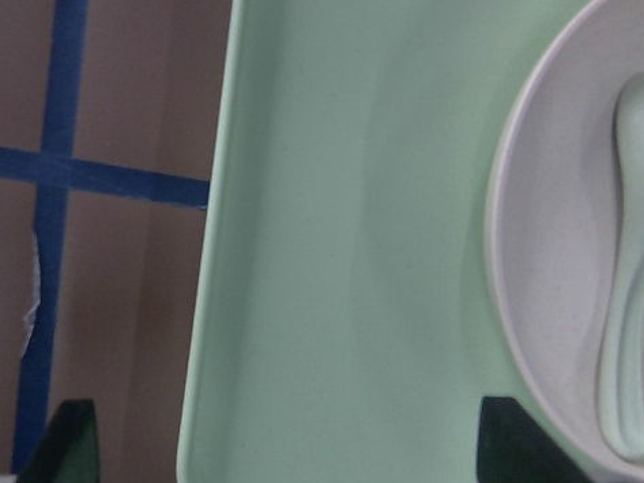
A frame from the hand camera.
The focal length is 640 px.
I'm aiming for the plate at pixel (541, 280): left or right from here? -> In the photo, the plate at pixel (541, 280) is found to the right of the gripper.
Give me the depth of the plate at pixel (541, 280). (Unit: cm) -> The plate at pixel (541, 280) has a depth from the camera of 24.3 cm.
